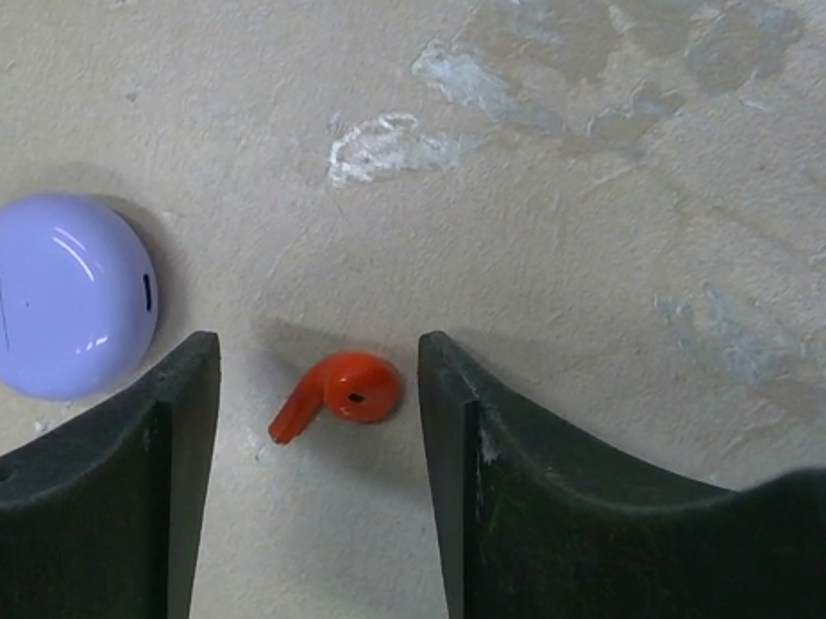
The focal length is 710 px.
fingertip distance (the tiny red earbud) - 11 millimeters
